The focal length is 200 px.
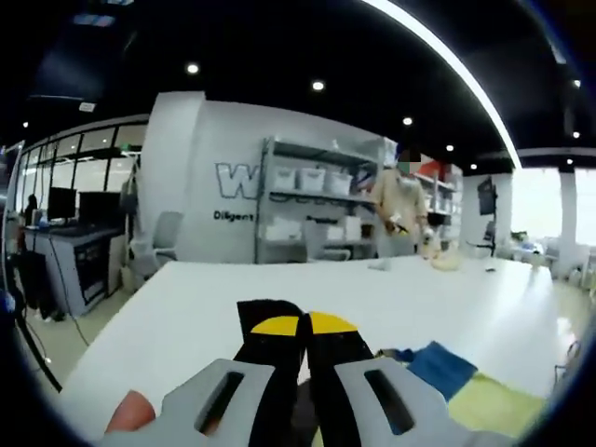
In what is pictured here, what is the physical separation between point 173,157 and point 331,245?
2.18 meters

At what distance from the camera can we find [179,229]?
1634 mm

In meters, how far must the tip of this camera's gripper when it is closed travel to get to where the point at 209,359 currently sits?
0.30

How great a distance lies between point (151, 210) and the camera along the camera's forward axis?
1.80 meters

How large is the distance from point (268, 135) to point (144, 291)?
2.55m

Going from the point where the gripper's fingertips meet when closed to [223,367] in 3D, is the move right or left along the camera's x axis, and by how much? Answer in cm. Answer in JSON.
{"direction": "left", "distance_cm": 2.6}

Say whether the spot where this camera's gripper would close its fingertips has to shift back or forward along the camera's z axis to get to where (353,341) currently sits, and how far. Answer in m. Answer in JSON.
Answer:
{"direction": "back", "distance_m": 0.053}

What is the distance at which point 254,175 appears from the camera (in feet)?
8.30

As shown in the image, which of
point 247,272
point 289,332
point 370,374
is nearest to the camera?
point 370,374

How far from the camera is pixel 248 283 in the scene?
69.0cm

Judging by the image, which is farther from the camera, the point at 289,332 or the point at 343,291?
the point at 343,291

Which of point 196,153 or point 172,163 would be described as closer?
point 172,163

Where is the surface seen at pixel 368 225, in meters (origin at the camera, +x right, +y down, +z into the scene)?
(1.027, 0.047, 2.971)

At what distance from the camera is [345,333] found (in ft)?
0.26

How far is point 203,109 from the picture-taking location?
2160 mm

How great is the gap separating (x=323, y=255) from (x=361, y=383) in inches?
77.71

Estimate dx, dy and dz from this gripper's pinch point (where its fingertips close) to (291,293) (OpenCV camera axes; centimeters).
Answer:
(-3.2, 18.7, 51.0)

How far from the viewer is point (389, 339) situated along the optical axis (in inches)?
14.44

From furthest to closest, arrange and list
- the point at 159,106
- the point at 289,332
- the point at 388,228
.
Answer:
the point at 159,106, the point at 388,228, the point at 289,332

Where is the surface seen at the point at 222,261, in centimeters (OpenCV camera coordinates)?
(-105.2, 50.3, 241.5)

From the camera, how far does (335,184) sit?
7.437 feet

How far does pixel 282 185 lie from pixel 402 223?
1280 millimetres

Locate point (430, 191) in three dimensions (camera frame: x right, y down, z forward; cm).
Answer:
(257.4, -63.0, 333.6)

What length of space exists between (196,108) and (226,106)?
49.4 cm

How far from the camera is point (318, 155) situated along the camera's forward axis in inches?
96.93

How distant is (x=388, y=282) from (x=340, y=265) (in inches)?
12.39
